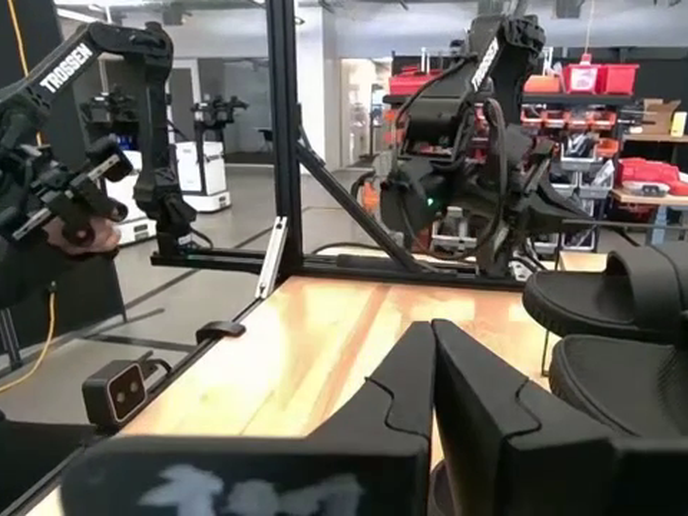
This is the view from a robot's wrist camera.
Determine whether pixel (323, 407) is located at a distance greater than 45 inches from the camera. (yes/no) no
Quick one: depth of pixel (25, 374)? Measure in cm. 195
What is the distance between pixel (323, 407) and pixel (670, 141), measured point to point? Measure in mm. 3675
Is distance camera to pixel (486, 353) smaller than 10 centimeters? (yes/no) yes
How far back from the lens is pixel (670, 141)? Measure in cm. 310
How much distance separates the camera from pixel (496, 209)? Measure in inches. 19
